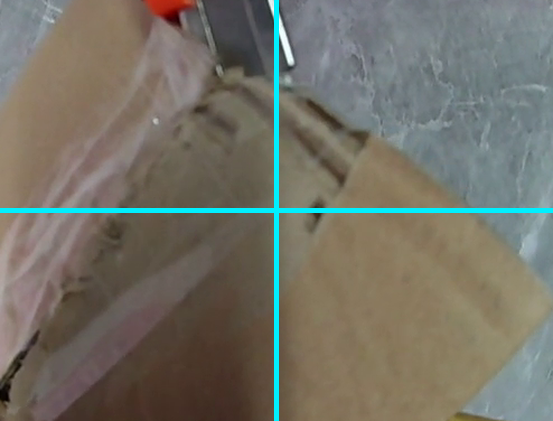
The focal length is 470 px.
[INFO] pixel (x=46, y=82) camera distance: 4 in
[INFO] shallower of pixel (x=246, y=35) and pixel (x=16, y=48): Pixel (x=246, y=35)
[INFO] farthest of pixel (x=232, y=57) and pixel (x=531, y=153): Pixel (x=531, y=153)
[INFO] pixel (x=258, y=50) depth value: 3 in
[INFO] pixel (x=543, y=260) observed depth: 8 in
